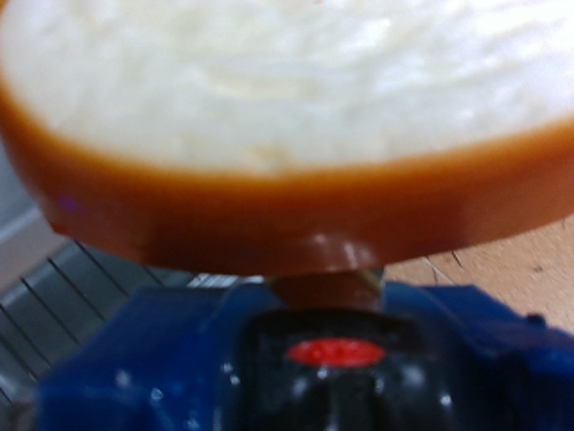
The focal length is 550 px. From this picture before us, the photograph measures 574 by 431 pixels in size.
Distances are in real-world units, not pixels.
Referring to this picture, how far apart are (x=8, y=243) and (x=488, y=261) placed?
400 millimetres

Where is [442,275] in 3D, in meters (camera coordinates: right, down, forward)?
(0.129, 0.054, 0.485)

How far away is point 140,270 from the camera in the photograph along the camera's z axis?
1.078ft

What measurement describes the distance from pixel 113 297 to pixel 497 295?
32.4 centimetres

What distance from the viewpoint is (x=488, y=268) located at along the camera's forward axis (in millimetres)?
492

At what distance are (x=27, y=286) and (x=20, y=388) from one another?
57mm

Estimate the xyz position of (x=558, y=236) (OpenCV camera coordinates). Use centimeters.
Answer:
(24.1, 2.0, 50.8)

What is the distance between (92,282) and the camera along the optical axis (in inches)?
12.74

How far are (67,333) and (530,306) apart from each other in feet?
1.218

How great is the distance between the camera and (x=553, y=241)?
50.6 centimetres

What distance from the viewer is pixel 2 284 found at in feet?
0.730

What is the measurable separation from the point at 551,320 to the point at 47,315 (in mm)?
394

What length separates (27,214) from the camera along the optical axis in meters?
0.218

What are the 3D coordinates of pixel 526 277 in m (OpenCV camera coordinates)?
(0.204, 0.056, 0.490)

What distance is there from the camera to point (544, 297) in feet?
1.582

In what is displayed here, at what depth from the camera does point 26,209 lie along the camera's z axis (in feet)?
0.715

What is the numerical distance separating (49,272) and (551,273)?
1.341 feet

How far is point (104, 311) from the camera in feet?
1.038
